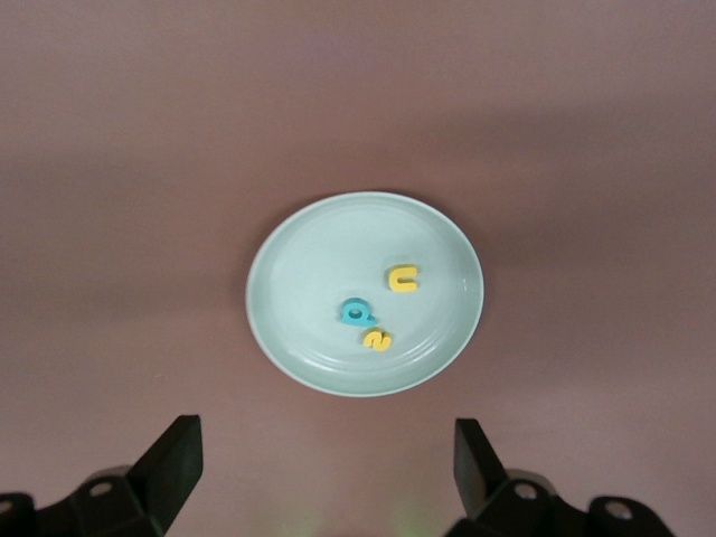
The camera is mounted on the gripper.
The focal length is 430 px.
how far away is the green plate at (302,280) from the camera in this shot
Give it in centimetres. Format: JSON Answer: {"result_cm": 37.4}
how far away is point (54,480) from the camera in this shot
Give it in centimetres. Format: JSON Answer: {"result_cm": 47.3}
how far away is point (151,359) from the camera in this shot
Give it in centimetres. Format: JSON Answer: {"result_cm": 40.9}
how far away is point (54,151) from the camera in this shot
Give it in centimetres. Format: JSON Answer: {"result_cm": 32.0}
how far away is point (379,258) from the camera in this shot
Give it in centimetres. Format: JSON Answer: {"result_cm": 36.9}
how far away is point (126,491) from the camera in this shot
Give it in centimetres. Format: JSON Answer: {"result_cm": 10.2}
